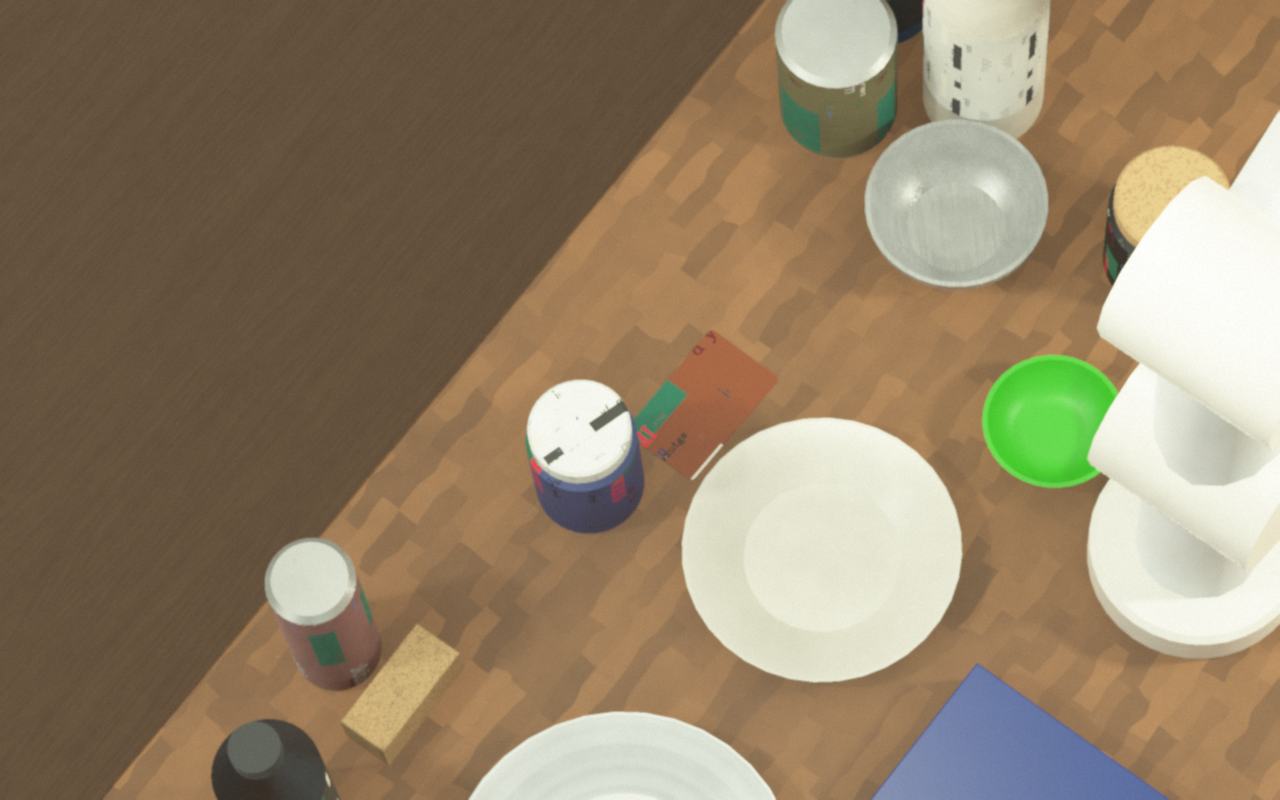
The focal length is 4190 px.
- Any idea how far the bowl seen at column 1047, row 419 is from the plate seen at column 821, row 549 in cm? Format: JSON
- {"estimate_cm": 16}
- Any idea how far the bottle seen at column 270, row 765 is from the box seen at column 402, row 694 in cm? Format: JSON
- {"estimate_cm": 17}
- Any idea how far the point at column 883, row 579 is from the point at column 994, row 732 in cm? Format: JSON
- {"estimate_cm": 13}
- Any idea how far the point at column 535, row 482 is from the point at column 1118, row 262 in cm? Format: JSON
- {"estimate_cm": 38}
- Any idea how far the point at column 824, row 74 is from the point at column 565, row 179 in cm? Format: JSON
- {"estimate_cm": 105}
